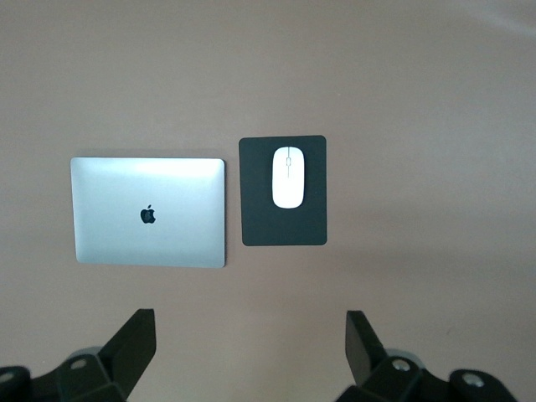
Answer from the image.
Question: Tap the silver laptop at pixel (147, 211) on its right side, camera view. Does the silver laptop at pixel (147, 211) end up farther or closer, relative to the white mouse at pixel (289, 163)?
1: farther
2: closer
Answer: 1: farther

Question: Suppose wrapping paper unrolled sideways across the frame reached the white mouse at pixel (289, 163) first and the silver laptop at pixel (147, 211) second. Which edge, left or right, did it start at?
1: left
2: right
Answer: 2: right

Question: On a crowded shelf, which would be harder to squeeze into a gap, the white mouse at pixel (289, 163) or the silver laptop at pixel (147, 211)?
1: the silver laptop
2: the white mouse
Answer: 1: the silver laptop

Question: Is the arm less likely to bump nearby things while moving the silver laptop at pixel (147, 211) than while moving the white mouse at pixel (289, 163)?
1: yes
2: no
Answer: 2: no

